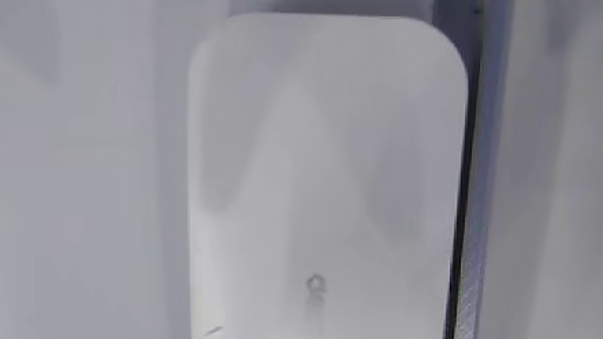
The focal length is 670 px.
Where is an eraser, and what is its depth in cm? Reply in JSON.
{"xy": [322, 260], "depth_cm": 16.3}
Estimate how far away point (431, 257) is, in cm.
16.1
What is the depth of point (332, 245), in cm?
16.1
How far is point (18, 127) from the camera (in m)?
0.193
